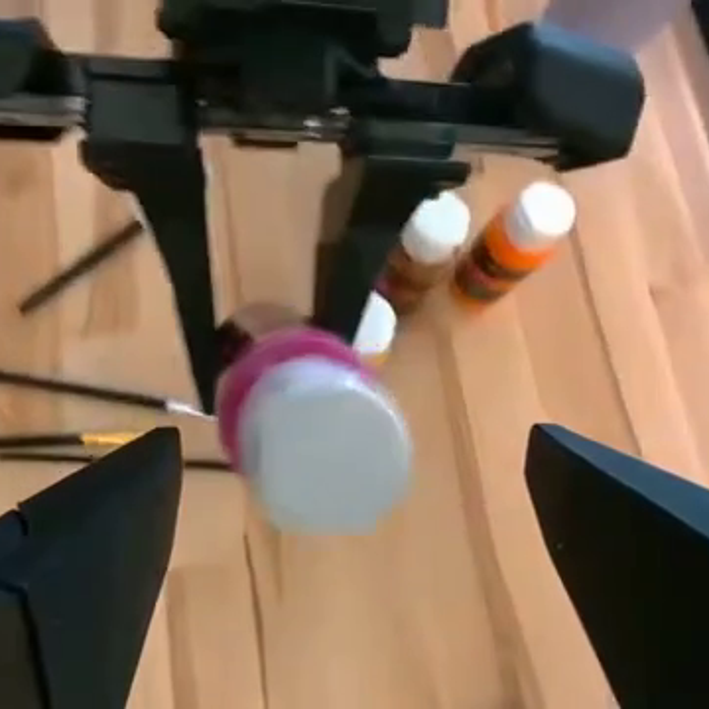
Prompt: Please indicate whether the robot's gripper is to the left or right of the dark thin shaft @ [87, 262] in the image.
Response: Right.

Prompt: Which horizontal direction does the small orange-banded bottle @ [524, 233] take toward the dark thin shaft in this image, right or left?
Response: Left.

